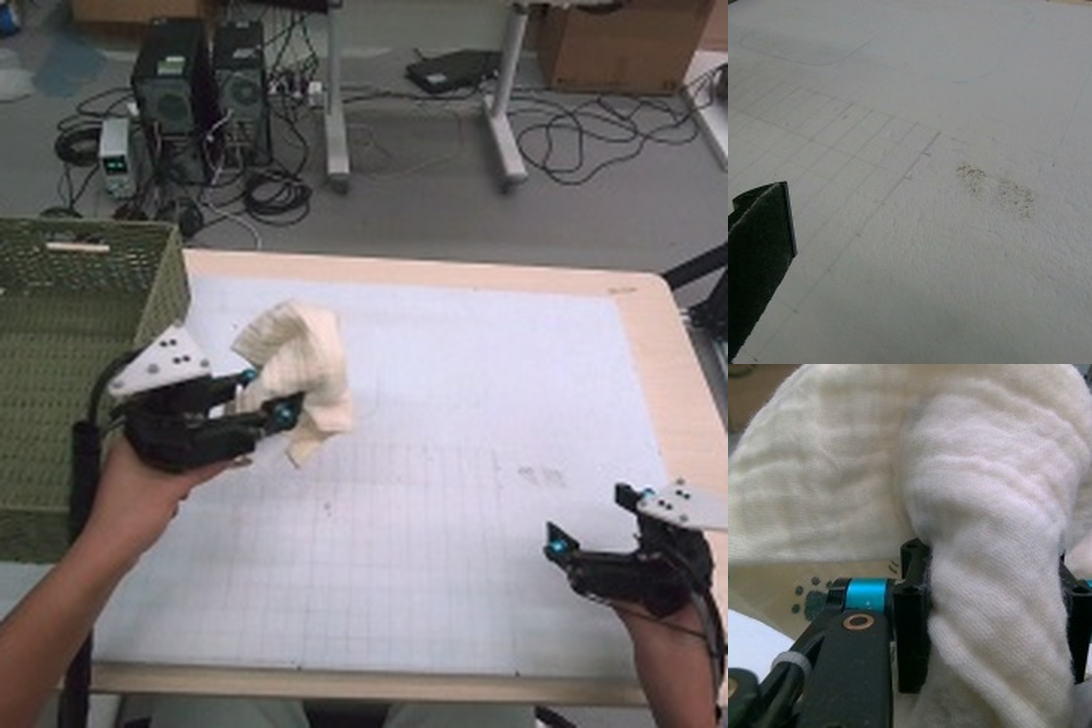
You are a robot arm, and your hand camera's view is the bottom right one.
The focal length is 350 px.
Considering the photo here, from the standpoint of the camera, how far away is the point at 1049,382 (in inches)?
3.65

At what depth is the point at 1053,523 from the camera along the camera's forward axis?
84 mm

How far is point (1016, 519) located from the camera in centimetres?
7.9

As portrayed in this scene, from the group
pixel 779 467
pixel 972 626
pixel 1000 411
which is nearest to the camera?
pixel 972 626

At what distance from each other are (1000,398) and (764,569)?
0.090 meters

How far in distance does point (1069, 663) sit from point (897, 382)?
97mm

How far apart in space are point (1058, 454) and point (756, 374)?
8.058ft

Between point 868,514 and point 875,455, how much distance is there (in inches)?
0.80

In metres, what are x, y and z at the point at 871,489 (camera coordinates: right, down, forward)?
(-0.013, -0.019, 0.125)

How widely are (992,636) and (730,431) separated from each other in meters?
2.520

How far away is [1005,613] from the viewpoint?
74mm

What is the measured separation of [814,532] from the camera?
4.84 inches

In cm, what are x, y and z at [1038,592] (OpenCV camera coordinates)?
(2.8, 1.0, 7.5)

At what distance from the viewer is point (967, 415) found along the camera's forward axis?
0.318 feet

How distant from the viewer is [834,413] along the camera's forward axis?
12.2cm

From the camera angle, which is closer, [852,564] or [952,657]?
[952,657]

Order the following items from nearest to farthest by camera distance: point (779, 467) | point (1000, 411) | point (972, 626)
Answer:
point (972, 626) → point (1000, 411) → point (779, 467)

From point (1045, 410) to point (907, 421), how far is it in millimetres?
44

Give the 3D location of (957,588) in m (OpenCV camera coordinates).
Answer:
(0.011, 0.010, 0.079)

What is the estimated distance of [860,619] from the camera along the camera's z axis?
2.93 inches

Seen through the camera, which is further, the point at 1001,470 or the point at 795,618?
the point at 795,618

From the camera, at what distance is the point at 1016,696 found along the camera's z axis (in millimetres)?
72

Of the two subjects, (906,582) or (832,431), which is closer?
(906,582)
